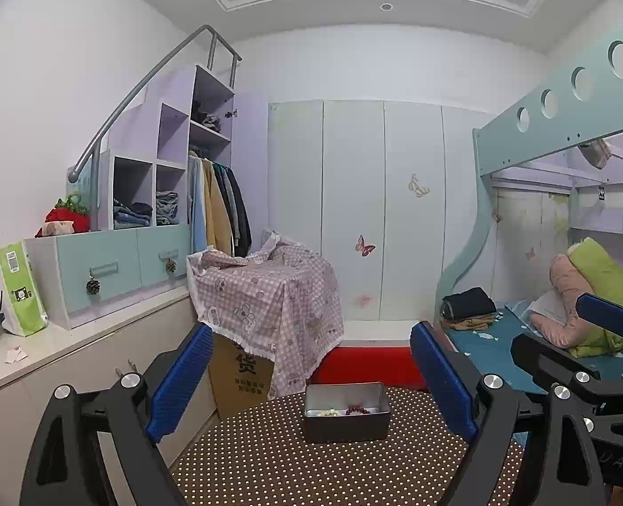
(1) From the camera's point of view, which is nearer: the red bench at (366, 364) or the pink checked cloth at (269, 296)?
Solution: Of the red bench at (366, 364) and the pink checked cloth at (269, 296), nearest the camera position is the pink checked cloth.
(2) What is the Euclidean distance between the red bench at (366, 364) and the pink checked cloth at (269, 296)?
Solution: The distance of the red bench at (366, 364) from the pink checked cloth at (269, 296) is about 782 mm.
(3) What distance is the round brown polka-dot table at (295, 477) from the camera at?
Solution: The round brown polka-dot table at (295, 477) is at a depth of 311 mm.
(4) Is the gap between the camera and pixel (219, 29) smaller than 4000 mm? Yes or no?
Solution: Yes
(5) Depth estimate for pixel (165, 86), please.
Solution: Pixel (165, 86) appears at a camera distance of 1211 mm.
